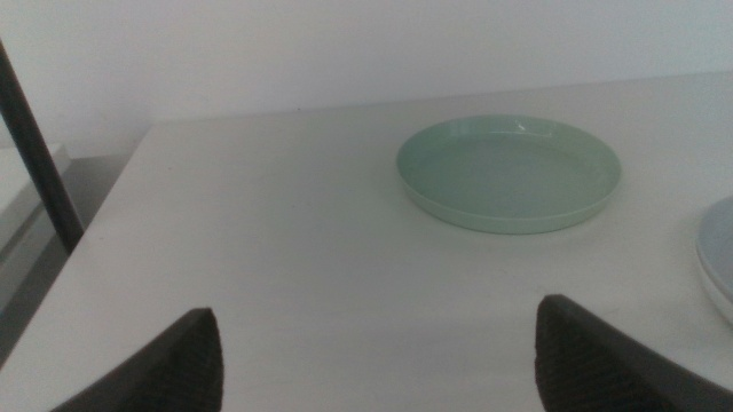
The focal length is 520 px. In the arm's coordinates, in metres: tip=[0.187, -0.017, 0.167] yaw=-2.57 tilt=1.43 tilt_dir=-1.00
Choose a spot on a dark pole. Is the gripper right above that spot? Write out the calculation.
Dark pole: pixel (24, 129)
Where the gripper would land: below the image
Offset right in the image ≈ -0.255 m
Offset up in the image ≈ 0.277 m
Image right, in the arm's axes = (cos(yaw), sin(yaw)) = (cos(-2.57), sin(-2.57)) = (-0.841, -0.541)
Image up, in the arm's axes = (-sin(yaw), cos(yaw)) = (0.541, -0.841)
Move = offset right · image right + offset up · image up = -0.255 · (-0.841, -0.541) + 0.277 · (0.541, -0.841) = (0.364, -0.095) m
Goal = tip + move = (0.187, -0.017) + (0.364, -0.095) = (0.551, -0.112) m
Distance to move = √(0.364² + (-0.095)²) = 0.376 m
Lined up (within 0.02 m)? 0.376 ≥ 0.02, so no
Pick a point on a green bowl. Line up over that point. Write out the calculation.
Green bowl: pixel (515, 175)
Where the gripper would land: below the image
Offset right in the image ≈ 0.127 m
Offset up in the image ≈ 0.324 m
Image right, in the arm's axes = (cos(yaw), sin(yaw)) = (cos(-2.57), sin(-2.57)) = (-0.841, -0.541)
Image up, in the arm's axes = (-sin(yaw), cos(yaw)) = (0.541, -0.841)
Move = offset right · image right + offset up · image up = 0.127 · (-0.841, -0.541) + 0.324 · (0.541, -0.841) = (0.068, -0.341) m
Goal = tip + move = (0.187, -0.017) + (0.068, -0.341) = (0.255, -0.358) m
Distance to move = √(0.068² + (-0.341)²) = 0.348 m
Lined up to begin with (within 0.02 m)? 0.348 ≥ 0.02, so no
